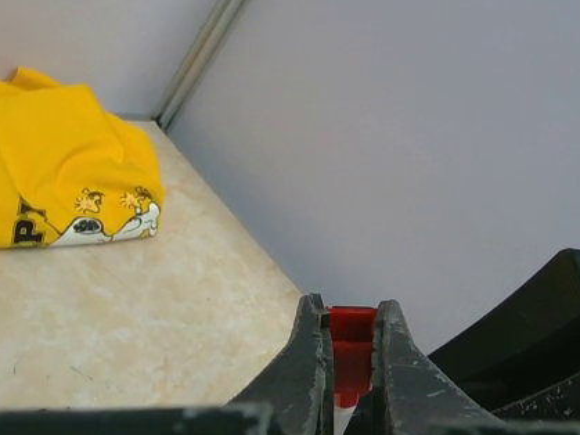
the small red pen cap at (350, 351) camera depth ... 10.3 cm
which farther the spot at pixel (103, 161) vs the spot at pixel (284, 61) ... the spot at pixel (284, 61)
distance between the spot at pixel (213, 215) and the small red pen cap at (350, 351) ... 71.4 cm
the spot at pixel (226, 17) z-depth ... 89.8 cm
range to the spot at pixel (447, 155) ... 72.8 cm
the spot at pixel (381, 112) distance to camera ... 77.7 cm
depth of the spot at pixel (576, 129) ... 63.1 cm
